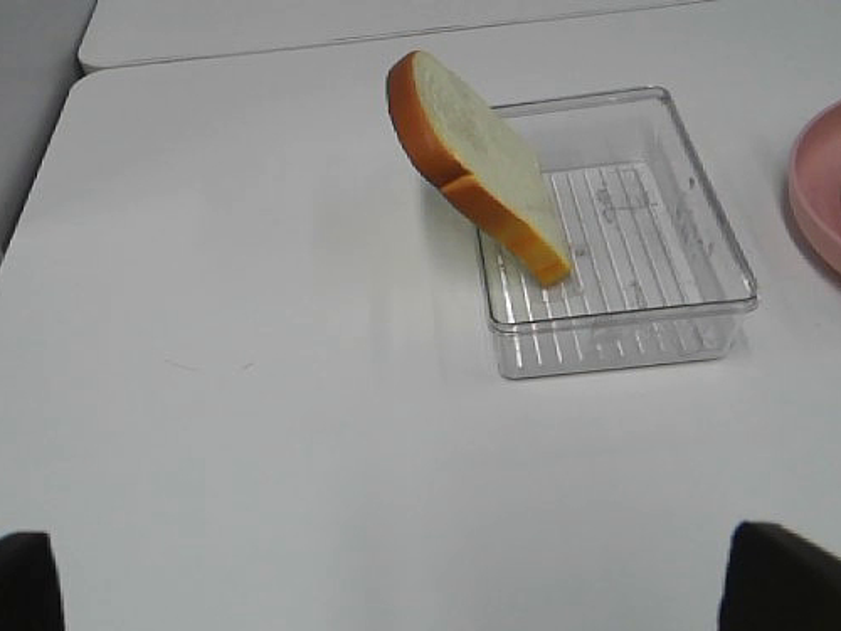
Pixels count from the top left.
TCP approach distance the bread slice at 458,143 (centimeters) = 34.3
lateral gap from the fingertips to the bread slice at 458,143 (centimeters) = right 4.0
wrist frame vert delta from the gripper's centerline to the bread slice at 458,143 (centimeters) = up 2.8
